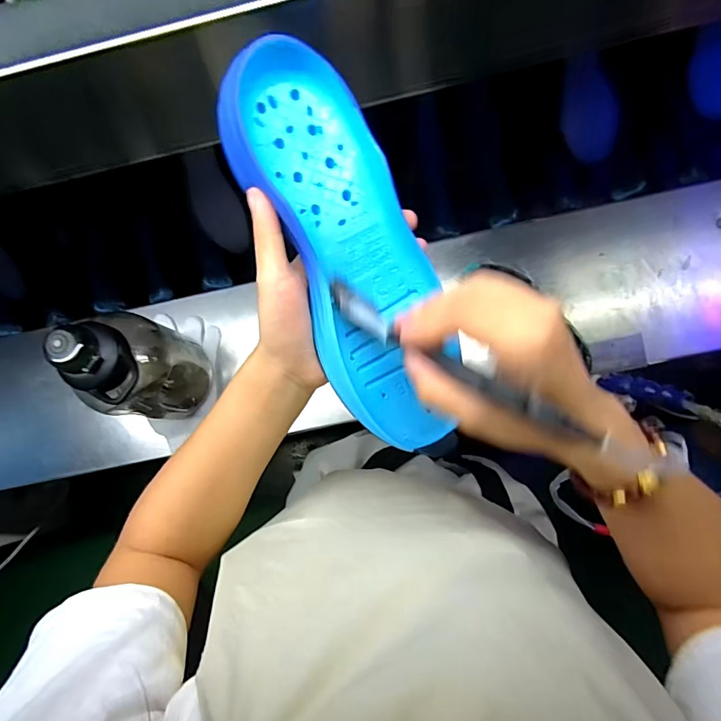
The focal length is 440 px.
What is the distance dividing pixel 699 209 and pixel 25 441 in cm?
109.9

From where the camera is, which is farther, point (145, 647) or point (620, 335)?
point (620, 335)

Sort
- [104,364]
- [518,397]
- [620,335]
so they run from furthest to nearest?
[620,335] > [104,364] > [518,397]

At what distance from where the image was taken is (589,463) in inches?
9.65

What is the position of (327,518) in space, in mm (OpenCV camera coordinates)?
(-25, 119, 311)

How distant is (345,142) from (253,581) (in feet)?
0.895

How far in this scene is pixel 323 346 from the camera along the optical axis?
0.284 metres

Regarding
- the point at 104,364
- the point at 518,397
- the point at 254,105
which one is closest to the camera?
the point at 518,397

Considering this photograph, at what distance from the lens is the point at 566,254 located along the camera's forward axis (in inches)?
26.44

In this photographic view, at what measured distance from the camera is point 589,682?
16.3 centimetres

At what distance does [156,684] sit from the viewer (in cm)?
19.0

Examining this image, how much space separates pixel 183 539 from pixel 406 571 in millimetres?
170

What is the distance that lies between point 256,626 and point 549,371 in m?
0.189

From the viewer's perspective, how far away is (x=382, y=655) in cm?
17.8

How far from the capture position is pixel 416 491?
34.2 centimetres

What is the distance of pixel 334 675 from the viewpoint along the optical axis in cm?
17.3

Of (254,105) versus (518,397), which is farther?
(254,105)

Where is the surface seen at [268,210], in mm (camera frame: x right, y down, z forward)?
(-53, -83, 264)

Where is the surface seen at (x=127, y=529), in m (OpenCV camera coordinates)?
(-0.171, 0.126, 0.306)

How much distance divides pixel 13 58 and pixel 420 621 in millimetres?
388

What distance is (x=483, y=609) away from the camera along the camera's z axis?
198 mm

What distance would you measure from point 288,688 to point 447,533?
0.136 meters

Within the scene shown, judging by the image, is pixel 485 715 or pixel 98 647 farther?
pixel 98 647
